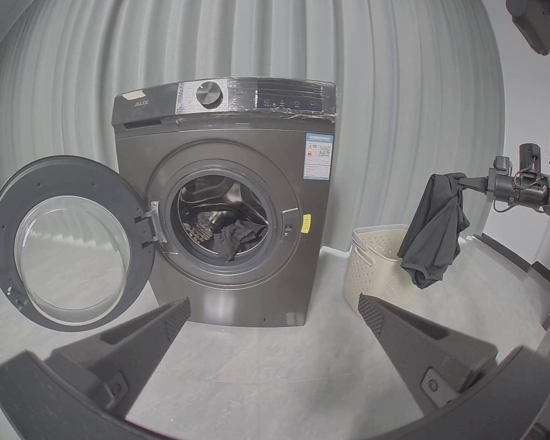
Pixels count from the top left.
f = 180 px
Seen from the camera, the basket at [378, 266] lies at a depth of 60.1 centimeters.
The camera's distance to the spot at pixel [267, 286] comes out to 57.4 centimeters.
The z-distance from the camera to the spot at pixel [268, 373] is 51.3 centimeters.
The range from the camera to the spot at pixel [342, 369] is 51.5 centimeters.
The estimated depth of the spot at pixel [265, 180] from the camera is 44.5 centimeters.
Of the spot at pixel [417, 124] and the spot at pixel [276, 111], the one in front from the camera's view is the spot at pixel [276, 111].
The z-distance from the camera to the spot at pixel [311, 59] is 74.9 centimeters.
